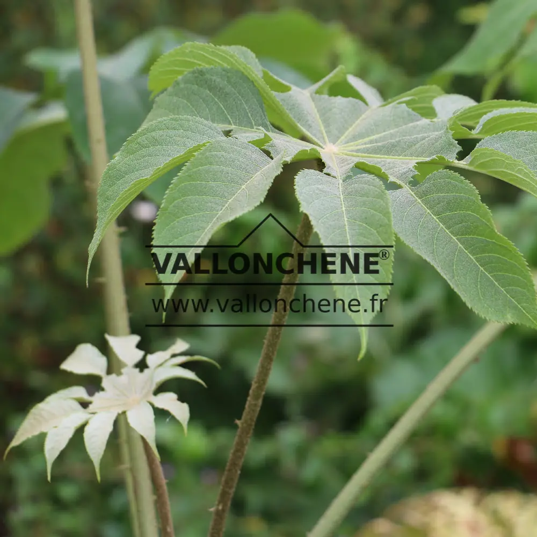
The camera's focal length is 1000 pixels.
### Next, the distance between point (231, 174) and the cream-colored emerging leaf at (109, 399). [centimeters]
21.2 cm

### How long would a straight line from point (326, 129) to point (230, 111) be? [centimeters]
10.1 cm

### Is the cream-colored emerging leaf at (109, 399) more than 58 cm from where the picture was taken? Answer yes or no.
yes

